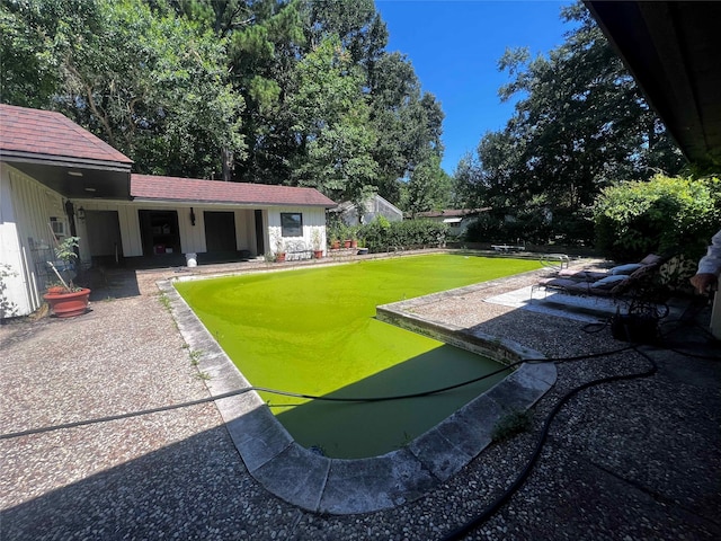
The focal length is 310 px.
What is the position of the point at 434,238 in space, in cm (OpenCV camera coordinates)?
(438, -190, 1834)

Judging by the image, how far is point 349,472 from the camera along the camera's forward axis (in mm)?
1810

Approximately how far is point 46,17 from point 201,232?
884 cm

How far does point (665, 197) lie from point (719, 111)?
15.2ft

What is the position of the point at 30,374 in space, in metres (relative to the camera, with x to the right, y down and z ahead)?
(-3.39, 1.07, 3.18)

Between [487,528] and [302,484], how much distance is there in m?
0.96

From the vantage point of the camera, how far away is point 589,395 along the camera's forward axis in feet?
8.32

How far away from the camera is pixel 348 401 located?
287 cm

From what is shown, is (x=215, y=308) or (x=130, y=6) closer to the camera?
(x=215, y=308)

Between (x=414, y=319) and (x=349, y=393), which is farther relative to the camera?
(x=414, y=319)

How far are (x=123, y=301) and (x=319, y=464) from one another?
6.24 meters

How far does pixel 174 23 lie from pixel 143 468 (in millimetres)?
17872

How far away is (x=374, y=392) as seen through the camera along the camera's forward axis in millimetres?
3064

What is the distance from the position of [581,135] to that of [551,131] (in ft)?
5.37

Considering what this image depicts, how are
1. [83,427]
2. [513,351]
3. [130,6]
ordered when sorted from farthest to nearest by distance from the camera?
[130,6]
[513,351]
[83,427]

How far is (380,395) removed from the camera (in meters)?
3.02

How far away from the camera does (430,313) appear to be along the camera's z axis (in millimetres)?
5098

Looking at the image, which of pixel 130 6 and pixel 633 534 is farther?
pixel 130 6

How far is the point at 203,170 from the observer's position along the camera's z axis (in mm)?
18359

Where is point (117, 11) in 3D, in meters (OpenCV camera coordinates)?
(-9.03, -9.61, 11.50)

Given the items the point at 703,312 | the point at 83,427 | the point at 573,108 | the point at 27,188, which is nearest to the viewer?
the point at 83,427

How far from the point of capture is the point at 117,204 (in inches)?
440

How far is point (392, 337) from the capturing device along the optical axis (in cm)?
452
